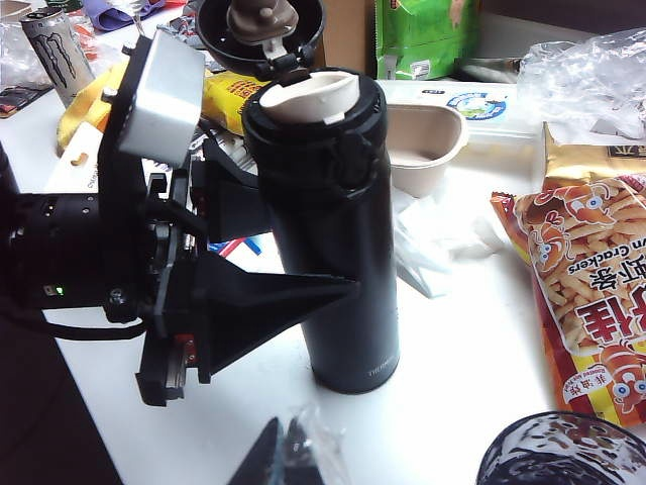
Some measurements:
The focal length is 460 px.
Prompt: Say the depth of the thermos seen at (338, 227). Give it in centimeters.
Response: 21 centimeters.

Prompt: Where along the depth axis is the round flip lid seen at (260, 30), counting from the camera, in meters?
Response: 0.21 meters.

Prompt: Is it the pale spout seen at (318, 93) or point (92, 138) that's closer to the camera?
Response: The pale spout seen at (318, 93).

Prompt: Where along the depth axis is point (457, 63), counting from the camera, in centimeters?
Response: 63 centimeters.

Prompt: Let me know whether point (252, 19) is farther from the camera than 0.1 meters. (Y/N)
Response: Y.

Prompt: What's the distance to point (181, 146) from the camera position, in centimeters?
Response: 17 centimeters.

